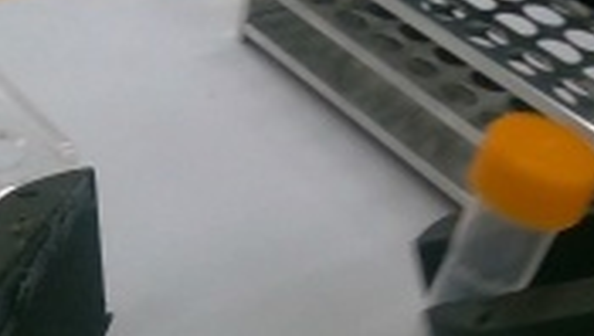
[INFO] d_depth(the point at (544, 157), the point at (49, 300)): 4.9 centimeters
[INFO] distant one of the point at (453, 103), the point at (544, 327): the point at (453, 103)
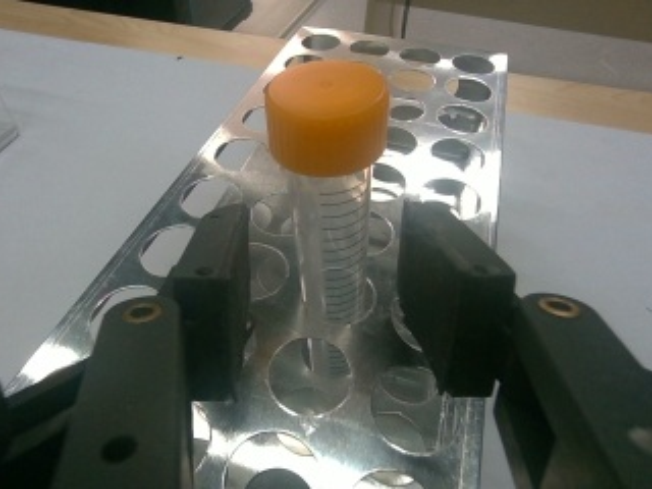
[INFO] distant one of the point at (367, 422), the point at (210, 192): the point at (210, 192)
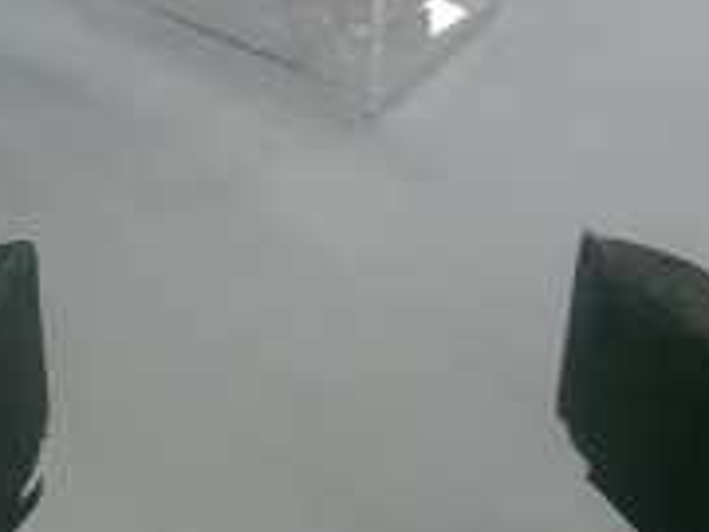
[INFO] distant one of the point at (391, 399), the point at (458, 147): the point at (458, 147)
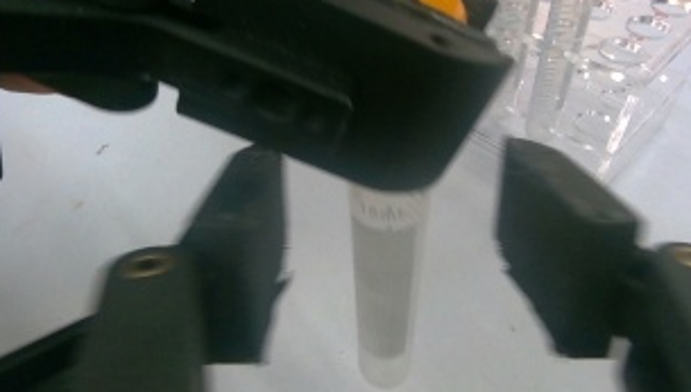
[INFO] distant one of the point at (132, 347), the point at (288, 171): the point at (288, 171)
